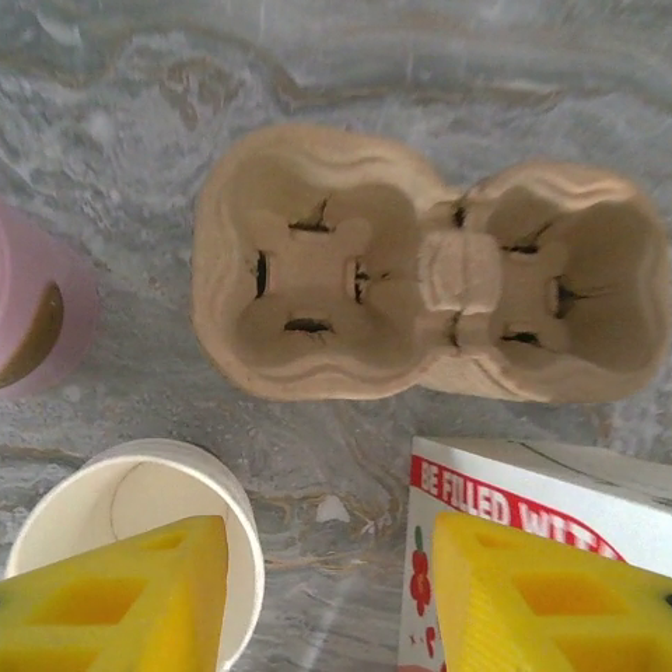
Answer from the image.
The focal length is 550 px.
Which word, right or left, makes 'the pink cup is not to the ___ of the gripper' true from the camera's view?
right

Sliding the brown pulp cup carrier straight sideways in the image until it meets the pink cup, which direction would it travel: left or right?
left

